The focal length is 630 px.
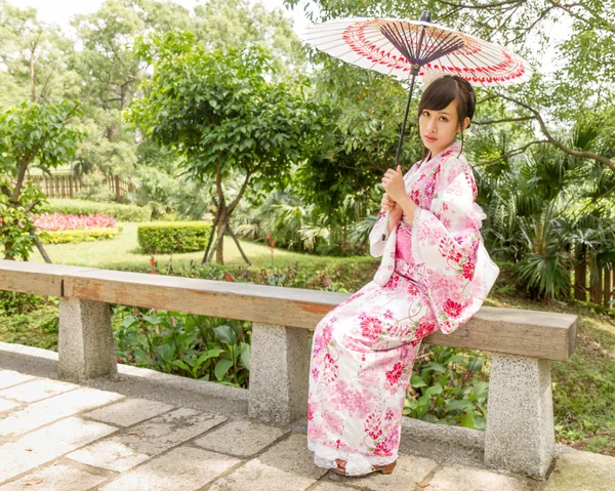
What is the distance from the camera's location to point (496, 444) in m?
2.37

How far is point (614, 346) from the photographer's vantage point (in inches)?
275

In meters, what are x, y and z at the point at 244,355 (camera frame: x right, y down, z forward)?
(-0.36, 0.63, 3.61)

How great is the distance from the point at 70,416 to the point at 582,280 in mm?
7682

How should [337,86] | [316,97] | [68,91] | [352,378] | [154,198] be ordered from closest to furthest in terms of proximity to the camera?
[352,378]
[337,86]
[316,97]
[154,198]
[68,91]

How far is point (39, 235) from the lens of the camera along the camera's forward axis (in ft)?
22.6

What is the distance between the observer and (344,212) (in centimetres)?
938

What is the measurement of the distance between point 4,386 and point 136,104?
17.3 feet

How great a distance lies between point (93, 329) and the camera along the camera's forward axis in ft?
11.3

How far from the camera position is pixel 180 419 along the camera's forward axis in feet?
9.39

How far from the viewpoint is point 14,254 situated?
626cm

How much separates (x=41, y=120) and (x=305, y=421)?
4604 millimetres

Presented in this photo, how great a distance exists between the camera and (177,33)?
7.60 m

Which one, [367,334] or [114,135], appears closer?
[367,334]

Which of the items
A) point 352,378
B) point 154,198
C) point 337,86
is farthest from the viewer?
point 154,198

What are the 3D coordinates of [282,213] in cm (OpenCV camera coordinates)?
(-50, -63, 1247)

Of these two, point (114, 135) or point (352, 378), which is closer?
point (352, 378)

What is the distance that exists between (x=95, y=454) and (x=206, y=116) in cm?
554

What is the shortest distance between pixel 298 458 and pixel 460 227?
109 centimetres

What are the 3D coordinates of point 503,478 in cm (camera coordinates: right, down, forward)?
(72, 85, 230)

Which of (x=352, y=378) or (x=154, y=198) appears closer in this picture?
(x=352, y=378)

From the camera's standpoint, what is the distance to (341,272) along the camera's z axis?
8.26m

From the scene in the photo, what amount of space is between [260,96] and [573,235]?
4.40 meters
